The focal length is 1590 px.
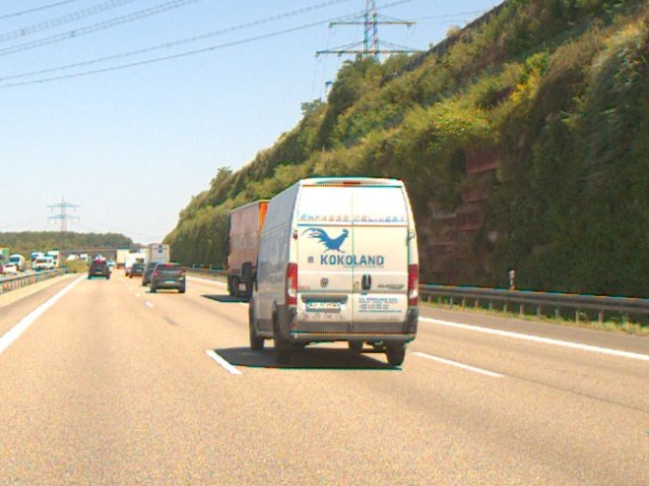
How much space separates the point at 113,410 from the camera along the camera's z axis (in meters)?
16.1

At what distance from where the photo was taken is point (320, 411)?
16.6 metres

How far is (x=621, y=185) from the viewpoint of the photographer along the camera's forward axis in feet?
167

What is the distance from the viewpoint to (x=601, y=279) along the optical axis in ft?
167

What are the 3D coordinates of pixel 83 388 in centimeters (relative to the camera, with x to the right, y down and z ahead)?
(-290, 168, 1899)

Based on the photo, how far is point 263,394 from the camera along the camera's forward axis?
1858 centimetres

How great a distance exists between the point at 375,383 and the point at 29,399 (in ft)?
16.5

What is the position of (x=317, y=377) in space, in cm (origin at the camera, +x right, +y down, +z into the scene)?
(-11, 173, 2167)

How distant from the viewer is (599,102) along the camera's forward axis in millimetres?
54900

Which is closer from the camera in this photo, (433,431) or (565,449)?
(565,449)

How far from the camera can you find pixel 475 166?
73.6 meters

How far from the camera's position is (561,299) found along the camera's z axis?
46.0 metres

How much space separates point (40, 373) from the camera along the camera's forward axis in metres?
21.3

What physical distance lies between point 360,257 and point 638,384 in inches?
163

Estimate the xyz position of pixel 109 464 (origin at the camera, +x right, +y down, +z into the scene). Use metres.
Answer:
(-1.60, 1.59, 11.81)

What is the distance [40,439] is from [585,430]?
5141 mm

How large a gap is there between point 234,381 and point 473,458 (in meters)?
7.85

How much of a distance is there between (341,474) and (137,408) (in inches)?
206

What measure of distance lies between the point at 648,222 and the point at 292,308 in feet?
87.7
